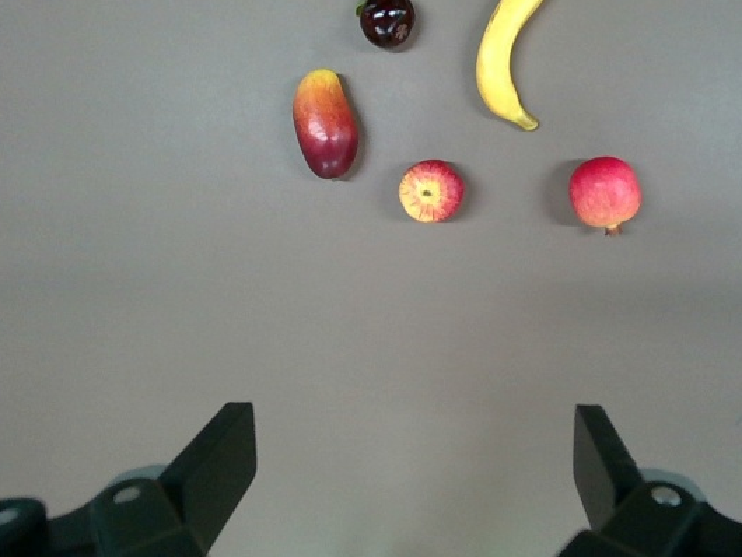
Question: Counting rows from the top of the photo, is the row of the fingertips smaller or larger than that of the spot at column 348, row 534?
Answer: Smaller.

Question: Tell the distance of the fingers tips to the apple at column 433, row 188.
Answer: 434 mm.

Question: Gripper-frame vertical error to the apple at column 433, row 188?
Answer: Up: 68 mm.

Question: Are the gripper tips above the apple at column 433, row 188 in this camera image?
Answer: No.

